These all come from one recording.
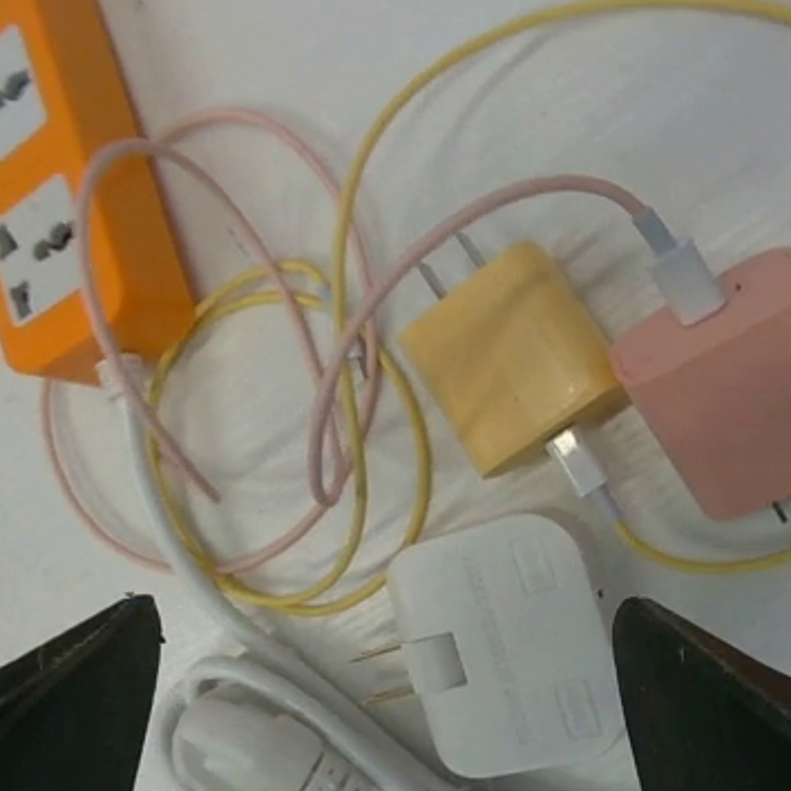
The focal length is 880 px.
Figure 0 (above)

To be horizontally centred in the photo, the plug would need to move left.
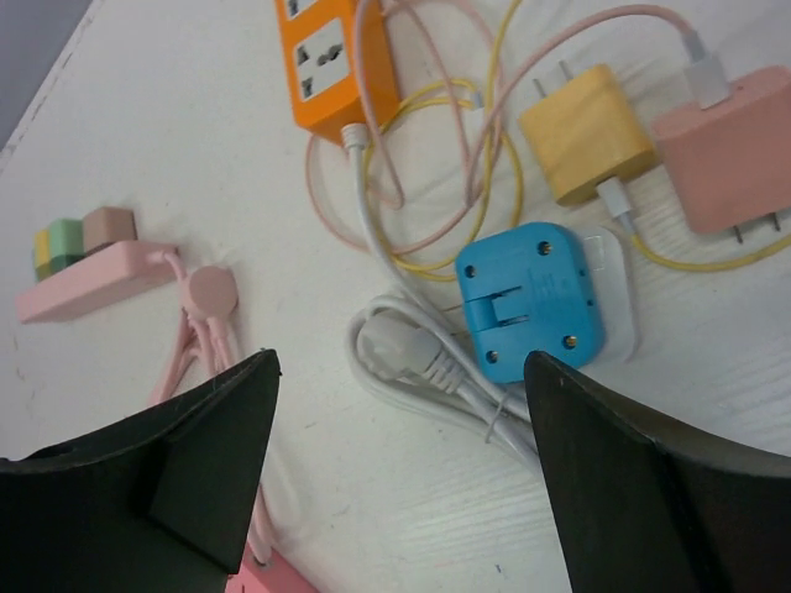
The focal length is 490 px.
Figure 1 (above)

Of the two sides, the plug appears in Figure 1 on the right.
